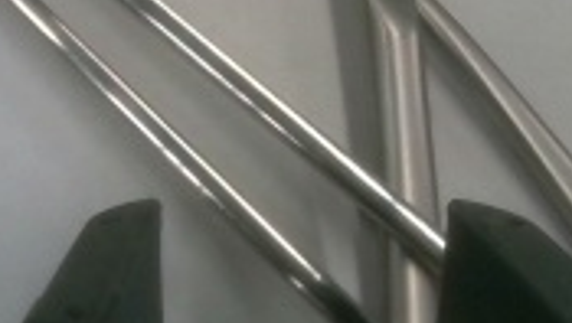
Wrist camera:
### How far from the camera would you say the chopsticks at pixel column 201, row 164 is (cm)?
Around 13.0 cm

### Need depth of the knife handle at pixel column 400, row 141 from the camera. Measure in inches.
Around 5.5 in

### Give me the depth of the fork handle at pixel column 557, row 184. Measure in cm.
Around 14.8 cm

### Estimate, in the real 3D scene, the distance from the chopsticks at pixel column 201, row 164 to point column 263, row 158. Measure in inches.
Around 0.5 in

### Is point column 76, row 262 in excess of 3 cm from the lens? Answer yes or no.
Yes

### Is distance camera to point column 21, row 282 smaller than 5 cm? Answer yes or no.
No

